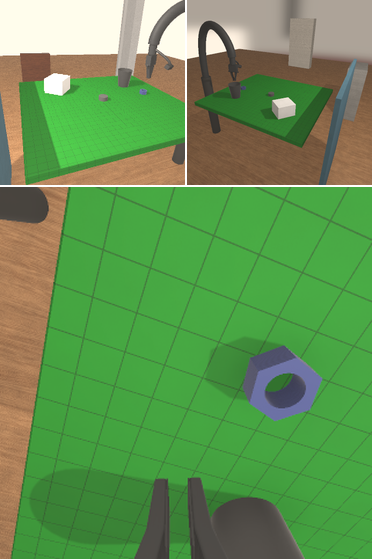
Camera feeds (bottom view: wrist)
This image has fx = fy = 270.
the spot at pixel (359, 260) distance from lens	0.150m
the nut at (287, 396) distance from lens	0.176m
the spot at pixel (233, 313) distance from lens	0.161m
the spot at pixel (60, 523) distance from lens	0.245m
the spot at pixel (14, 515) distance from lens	1.215m
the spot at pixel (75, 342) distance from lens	0.167m
